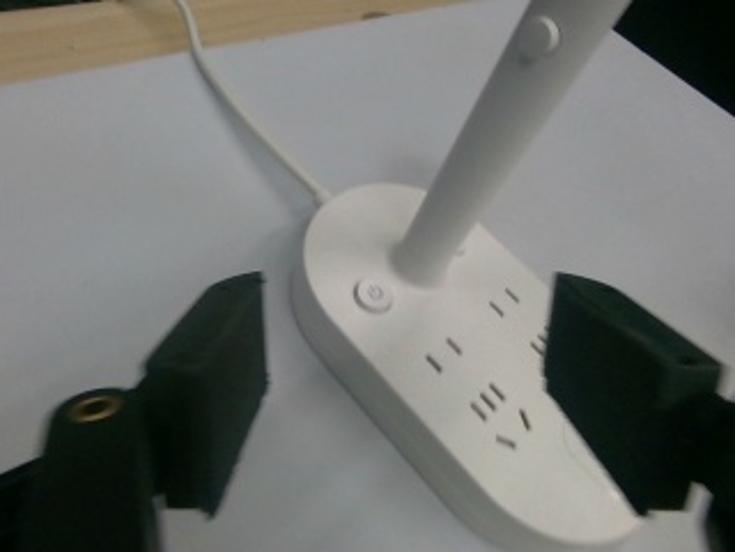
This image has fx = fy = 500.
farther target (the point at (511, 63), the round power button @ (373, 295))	round power button @ (373, 295)
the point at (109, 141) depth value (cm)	25
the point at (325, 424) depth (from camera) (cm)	20
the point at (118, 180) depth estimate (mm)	238
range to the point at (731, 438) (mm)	65
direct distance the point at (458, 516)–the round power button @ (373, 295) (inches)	4
